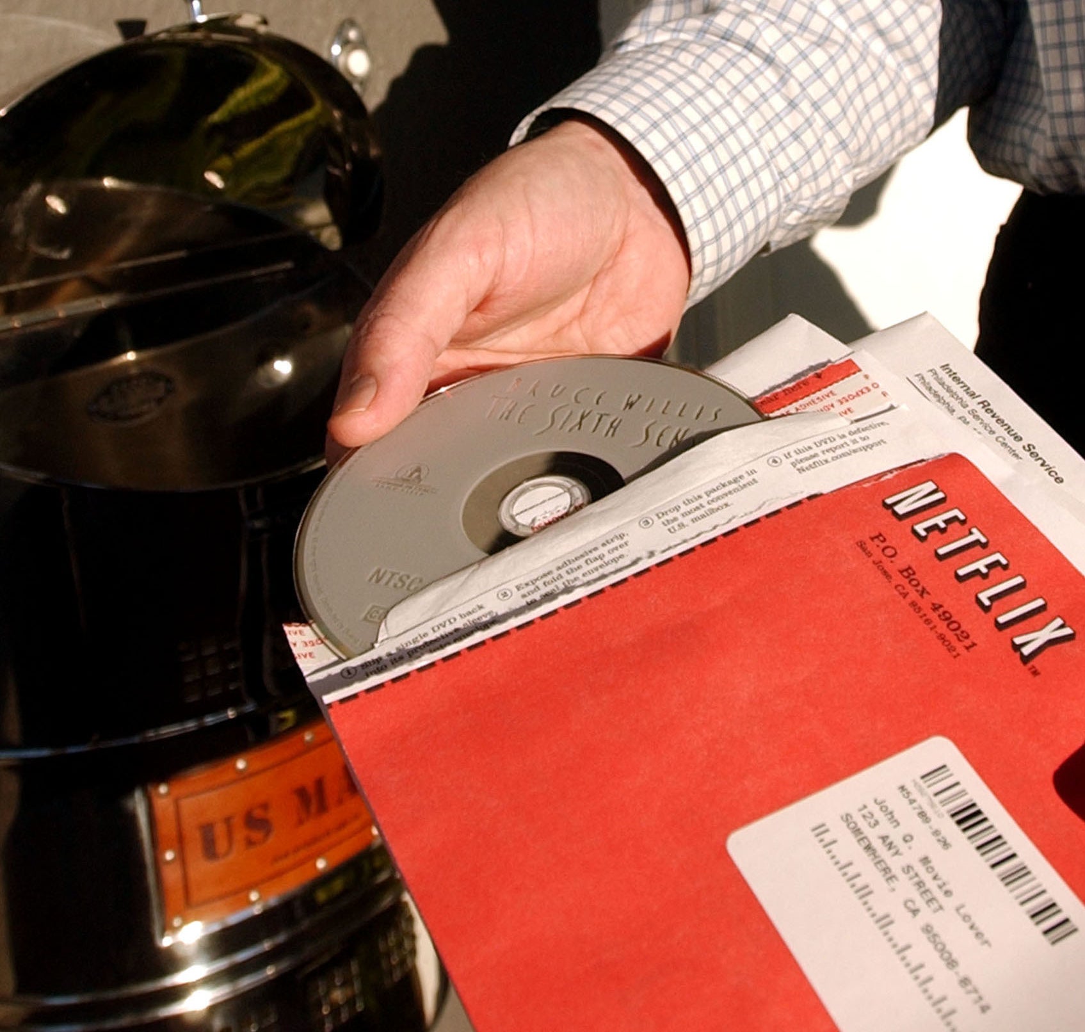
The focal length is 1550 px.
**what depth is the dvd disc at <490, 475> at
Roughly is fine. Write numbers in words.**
Thirty-seven centimetres.

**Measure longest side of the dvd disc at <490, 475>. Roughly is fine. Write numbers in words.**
Eleven centimetres.

